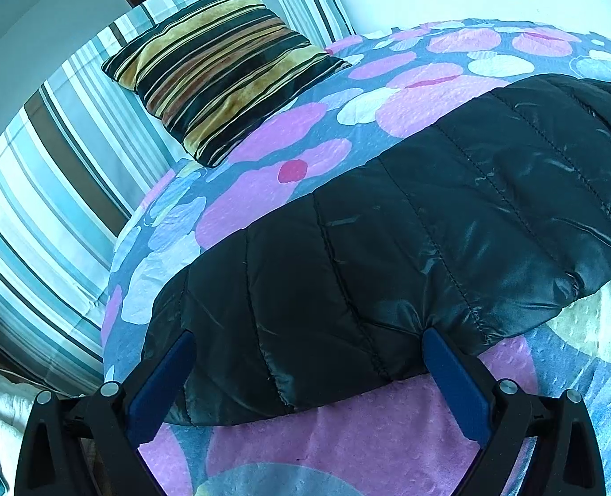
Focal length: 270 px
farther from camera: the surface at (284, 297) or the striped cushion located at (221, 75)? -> Looks like the striped cushion located at (221, 75).
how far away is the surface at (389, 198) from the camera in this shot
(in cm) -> Close to 14.1 centimeters.
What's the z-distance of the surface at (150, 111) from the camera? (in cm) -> The depth is 43.3 centimeters.
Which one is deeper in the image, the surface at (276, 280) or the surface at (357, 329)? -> The surface at (276, 280), by depth.
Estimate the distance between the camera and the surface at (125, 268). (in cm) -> Maybe 31.7 centimeters.
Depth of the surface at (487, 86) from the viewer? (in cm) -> The camera is 20.9 centimeters from the surface at (487, 86).
